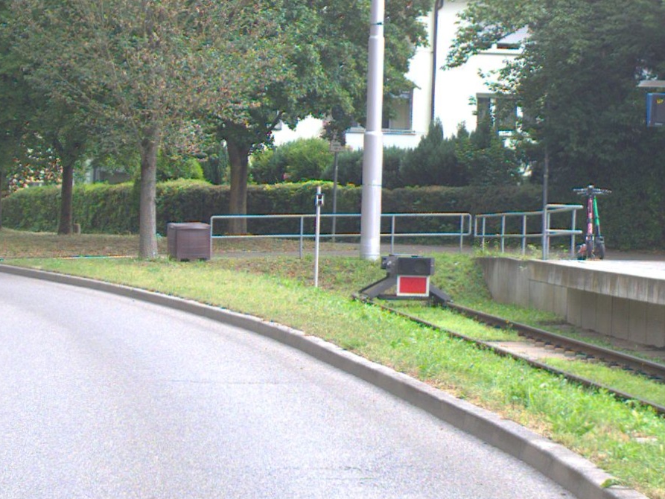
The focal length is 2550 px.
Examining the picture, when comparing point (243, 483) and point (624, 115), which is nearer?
point (243, 483)

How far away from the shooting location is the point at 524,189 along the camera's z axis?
6308cm

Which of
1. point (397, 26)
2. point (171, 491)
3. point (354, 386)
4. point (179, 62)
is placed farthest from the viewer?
point (397, 26)

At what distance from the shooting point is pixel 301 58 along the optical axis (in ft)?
165

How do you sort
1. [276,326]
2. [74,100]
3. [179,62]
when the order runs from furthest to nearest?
[74,100], [179,62], [276,326]

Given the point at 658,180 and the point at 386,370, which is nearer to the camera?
the point at 386,370

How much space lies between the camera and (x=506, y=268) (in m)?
52.2

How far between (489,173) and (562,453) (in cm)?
5100

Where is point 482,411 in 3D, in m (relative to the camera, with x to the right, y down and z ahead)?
(1.03, 1.10, 17.47)

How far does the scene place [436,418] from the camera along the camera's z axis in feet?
60.8

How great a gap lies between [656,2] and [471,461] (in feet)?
153

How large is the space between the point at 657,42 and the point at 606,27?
3.17 m

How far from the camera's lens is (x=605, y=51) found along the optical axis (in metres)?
61.8

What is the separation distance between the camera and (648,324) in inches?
1531

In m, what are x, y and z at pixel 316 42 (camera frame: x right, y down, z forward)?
(-0.32, -4.13, 51.15)

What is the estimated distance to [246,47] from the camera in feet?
154

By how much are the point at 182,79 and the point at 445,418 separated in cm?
3075

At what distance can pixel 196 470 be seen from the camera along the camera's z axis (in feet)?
48.0

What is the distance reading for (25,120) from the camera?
62.4 meters

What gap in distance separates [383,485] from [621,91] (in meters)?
47.1

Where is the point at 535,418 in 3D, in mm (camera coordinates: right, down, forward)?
(1359, 1129, 17148)

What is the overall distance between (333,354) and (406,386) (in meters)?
4.45

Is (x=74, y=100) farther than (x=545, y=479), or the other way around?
(x=74, y=100)
